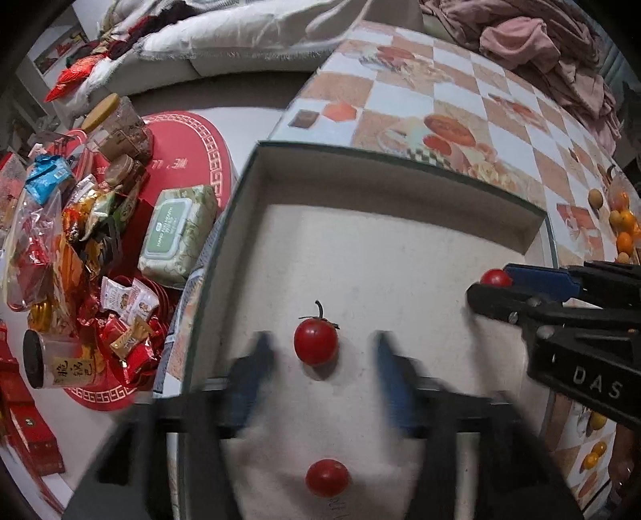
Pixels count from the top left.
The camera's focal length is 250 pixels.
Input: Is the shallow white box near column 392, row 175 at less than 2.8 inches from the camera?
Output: Nope
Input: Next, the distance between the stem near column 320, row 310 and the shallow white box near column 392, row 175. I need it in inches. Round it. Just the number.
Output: 4
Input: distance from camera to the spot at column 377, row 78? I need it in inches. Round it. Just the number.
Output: 8
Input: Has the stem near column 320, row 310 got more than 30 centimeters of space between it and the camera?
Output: Nope
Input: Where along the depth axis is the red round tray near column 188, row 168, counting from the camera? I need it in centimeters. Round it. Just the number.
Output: 41
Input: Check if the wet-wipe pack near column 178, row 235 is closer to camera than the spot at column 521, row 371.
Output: Nope
